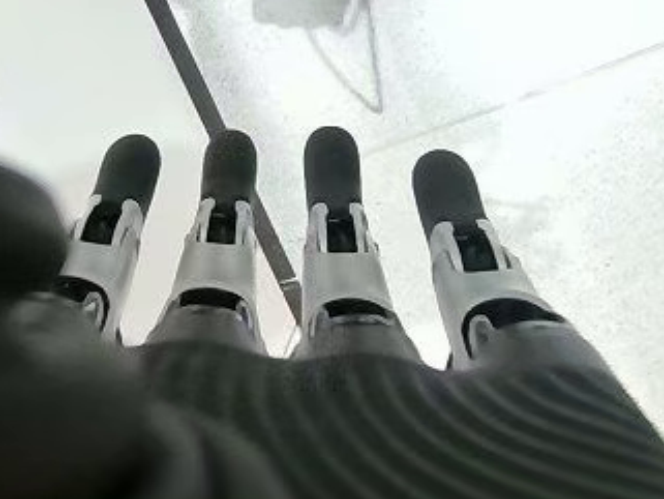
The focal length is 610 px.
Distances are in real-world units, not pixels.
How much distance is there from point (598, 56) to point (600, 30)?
0.021 meters

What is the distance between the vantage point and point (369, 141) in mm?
544

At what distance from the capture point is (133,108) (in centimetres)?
38.4

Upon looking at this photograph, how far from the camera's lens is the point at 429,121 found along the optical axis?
537mm

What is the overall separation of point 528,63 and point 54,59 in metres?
0.375

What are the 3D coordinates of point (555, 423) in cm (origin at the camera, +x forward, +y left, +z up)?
(7.2, -2.3, -1.8)

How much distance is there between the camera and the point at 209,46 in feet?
1.715

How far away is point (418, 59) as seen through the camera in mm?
521

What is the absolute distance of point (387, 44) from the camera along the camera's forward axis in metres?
0.518

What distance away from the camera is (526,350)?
8.9cm

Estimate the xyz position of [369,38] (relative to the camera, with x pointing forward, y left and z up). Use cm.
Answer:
(51.7, -3.2, 17.9)

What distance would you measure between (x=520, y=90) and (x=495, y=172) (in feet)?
0.234

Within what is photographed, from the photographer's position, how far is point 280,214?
0.562 meters

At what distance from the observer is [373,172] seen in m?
0.552

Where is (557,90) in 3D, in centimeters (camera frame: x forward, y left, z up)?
(52.6, -18.1, 13.2)
